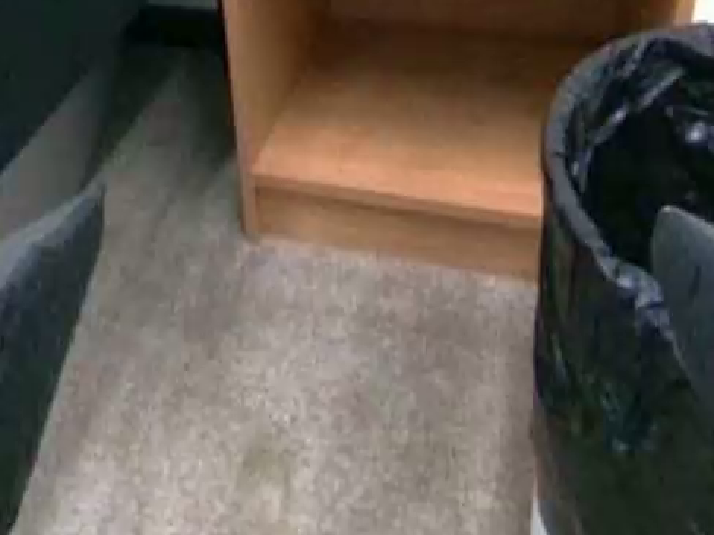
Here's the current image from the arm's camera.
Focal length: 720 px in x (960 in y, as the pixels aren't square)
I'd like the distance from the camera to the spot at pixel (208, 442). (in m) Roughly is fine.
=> 0.61 m
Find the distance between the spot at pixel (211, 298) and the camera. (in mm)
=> 720 mm
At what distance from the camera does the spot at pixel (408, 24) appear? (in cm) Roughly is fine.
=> 95 cm
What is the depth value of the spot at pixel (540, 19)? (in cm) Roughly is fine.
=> 90 cm
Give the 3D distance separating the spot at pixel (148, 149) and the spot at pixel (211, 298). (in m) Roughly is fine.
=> 0.23 m
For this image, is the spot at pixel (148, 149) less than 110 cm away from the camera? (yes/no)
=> yes
